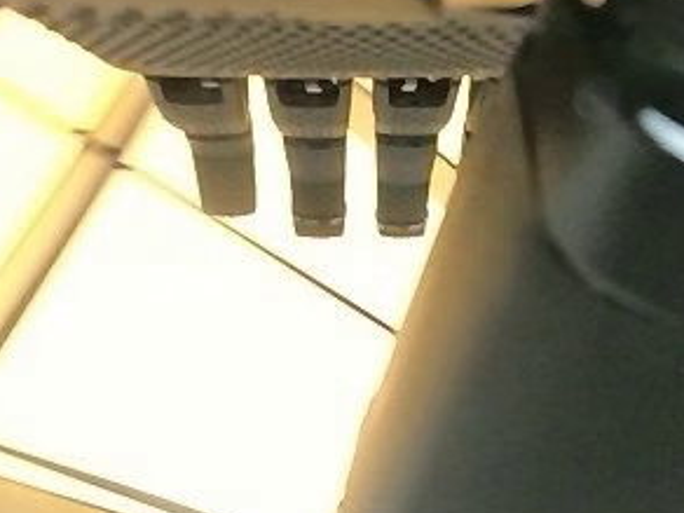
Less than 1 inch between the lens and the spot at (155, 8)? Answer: No.
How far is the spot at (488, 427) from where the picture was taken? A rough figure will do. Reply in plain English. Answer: The spot at (488, 427) sits about 2 inches away.
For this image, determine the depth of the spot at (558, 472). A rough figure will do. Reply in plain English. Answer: About 2 inches.
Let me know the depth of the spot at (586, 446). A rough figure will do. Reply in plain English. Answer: 2 inches from the camera.
